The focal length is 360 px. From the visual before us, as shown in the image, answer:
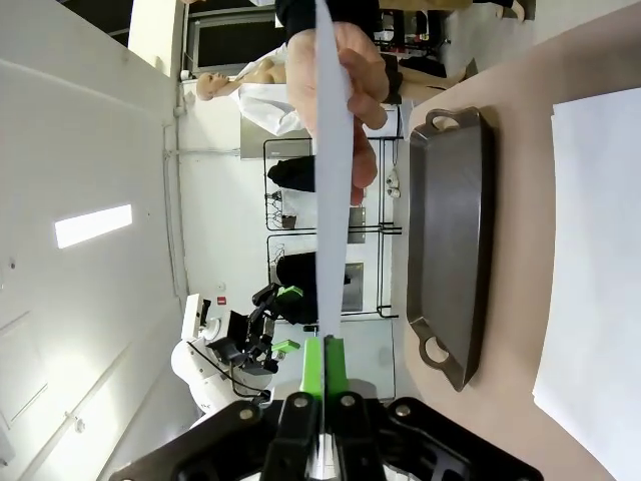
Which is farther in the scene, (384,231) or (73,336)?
(384,231)

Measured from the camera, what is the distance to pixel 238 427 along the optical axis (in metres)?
0.088

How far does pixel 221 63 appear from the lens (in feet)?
12.850

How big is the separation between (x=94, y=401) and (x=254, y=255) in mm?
2541

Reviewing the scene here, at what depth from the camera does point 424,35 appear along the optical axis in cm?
210.9

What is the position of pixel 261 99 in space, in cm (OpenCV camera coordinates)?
(-35.1, -83.7, 187.0)

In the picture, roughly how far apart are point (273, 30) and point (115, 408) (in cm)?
436.6

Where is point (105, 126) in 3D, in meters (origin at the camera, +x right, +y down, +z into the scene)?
(-1.808, -1.023, 2.486)

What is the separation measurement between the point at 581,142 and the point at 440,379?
0.487 metres

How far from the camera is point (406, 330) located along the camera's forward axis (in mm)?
819

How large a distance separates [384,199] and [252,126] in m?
1.728

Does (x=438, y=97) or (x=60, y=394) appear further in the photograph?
(x=60, y=394)

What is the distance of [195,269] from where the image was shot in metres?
4.363

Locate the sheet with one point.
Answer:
(331,169)

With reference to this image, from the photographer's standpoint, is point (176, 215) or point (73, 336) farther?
point (176, 215)

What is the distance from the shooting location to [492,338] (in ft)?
1.407

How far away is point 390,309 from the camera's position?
14.325ft

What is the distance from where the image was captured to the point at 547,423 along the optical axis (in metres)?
0.293
